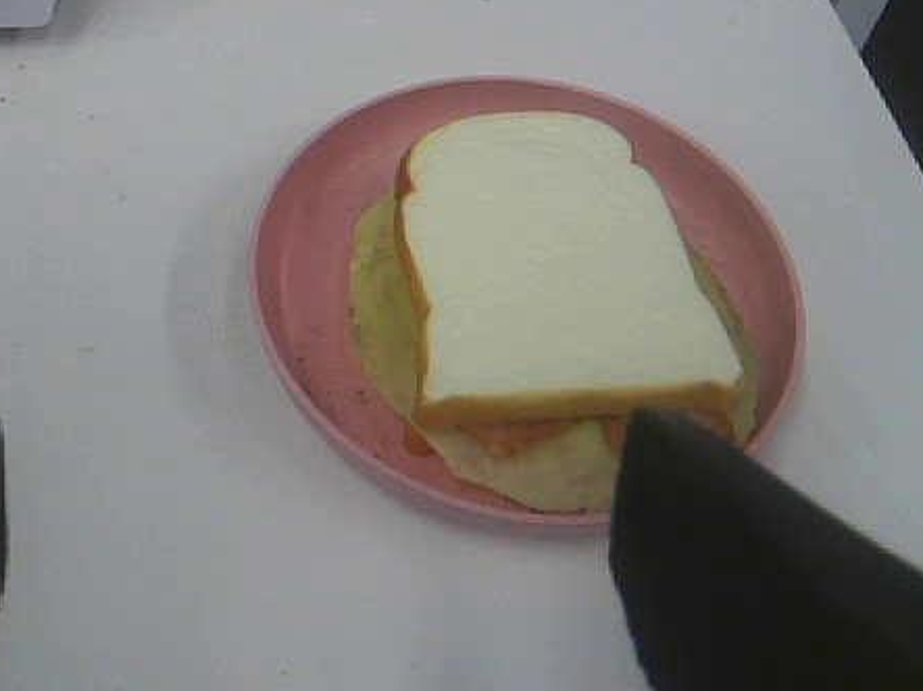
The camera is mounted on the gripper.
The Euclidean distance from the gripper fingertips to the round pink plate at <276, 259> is 309 mm.
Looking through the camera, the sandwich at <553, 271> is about 376 mm away.
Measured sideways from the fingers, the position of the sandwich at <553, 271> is 93 mm right.
